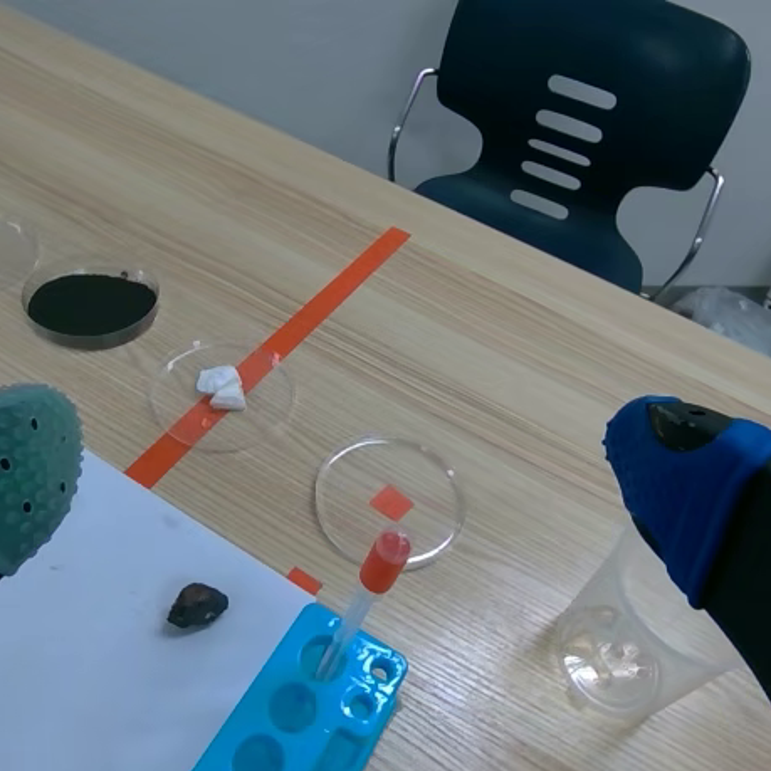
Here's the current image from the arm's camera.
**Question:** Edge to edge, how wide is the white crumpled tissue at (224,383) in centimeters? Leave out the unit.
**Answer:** 2.8

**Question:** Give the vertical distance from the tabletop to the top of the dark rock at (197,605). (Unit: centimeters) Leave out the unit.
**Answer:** 2.2

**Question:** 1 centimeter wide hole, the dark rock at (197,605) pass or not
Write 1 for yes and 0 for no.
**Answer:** 0

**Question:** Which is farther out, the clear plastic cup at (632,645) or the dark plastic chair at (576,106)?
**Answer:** dark plastic chair

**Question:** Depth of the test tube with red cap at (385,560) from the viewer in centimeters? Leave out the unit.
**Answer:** 20.7

